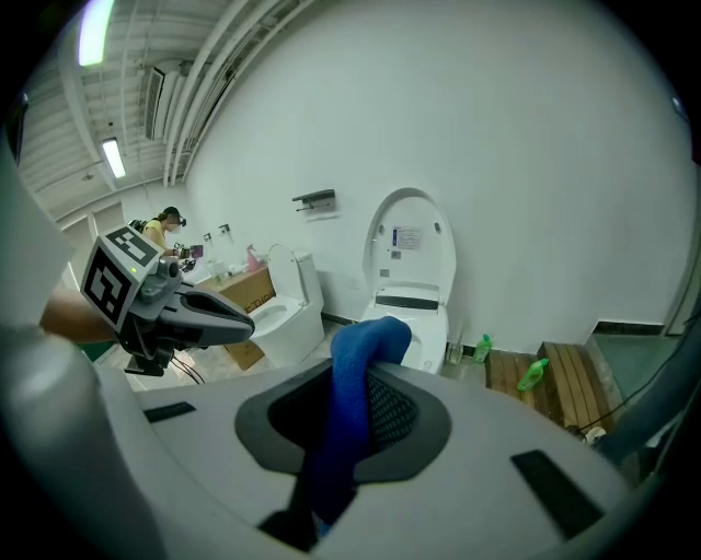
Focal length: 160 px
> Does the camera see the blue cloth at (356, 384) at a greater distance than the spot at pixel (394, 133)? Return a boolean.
false
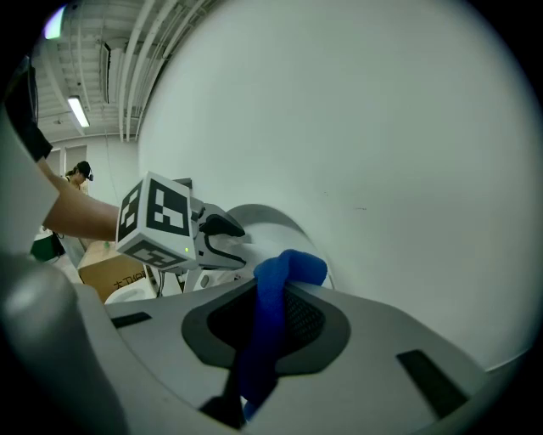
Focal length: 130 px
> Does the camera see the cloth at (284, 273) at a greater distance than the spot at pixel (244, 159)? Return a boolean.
false
